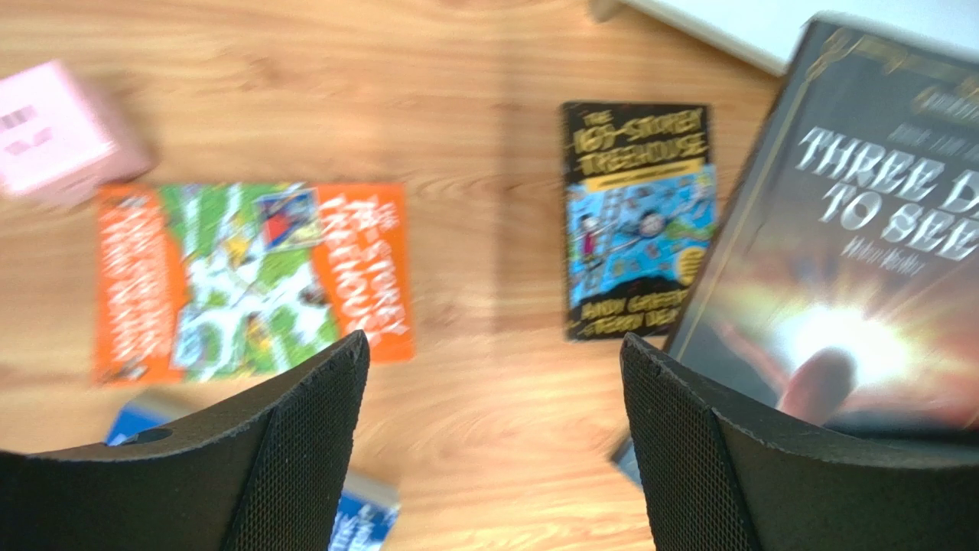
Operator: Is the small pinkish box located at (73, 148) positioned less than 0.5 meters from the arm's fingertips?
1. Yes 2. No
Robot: 1. Yes
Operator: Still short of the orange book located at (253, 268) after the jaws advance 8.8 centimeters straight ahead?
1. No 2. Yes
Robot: 2. Yes
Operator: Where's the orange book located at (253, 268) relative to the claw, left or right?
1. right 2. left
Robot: 2. left
